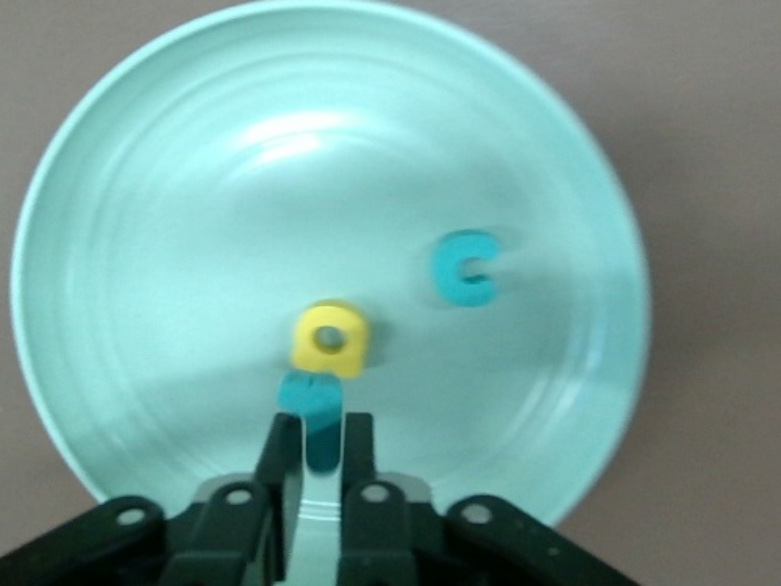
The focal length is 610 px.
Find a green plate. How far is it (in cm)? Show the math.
Pixel: (280, 158)
Edge pixels: (15, 247), (645, 265)
Apparent size = √((645 − 15)² + (265 − 247)²) = 630 px
True size ≈ 19.3 cm
Depth = focal length × true size / apparent size = 610 × 19.3 / 630 = 18.7 cm
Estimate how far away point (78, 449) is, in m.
0.205
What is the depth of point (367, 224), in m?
0.202
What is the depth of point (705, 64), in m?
0.188
